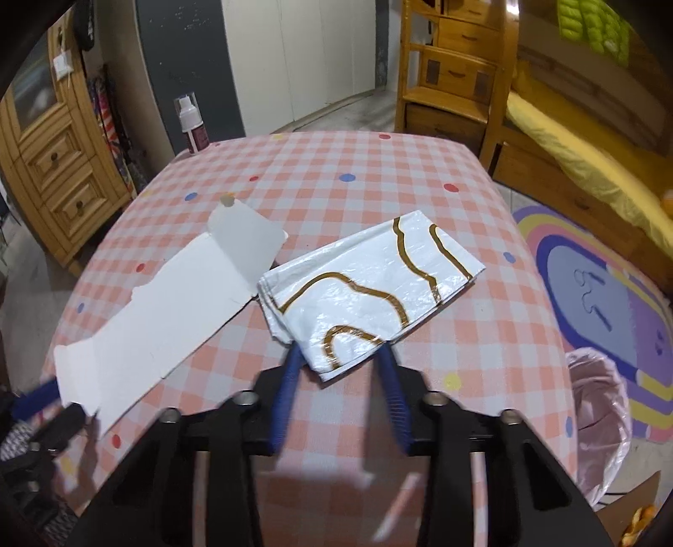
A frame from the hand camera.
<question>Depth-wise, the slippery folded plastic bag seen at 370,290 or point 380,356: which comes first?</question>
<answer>Point 380,356.</answer>
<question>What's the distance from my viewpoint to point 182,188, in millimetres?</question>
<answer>Around 241 millimetres.</answer>
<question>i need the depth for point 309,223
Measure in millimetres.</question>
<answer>Around 189 millimetres.</answer>
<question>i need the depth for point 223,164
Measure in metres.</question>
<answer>Around 0.263 metres.</answer>
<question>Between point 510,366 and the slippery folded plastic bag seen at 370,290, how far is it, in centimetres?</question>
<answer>Around 9.2 centimetres.</answer>
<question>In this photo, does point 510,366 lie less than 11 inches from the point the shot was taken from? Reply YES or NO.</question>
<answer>YES.</answer>
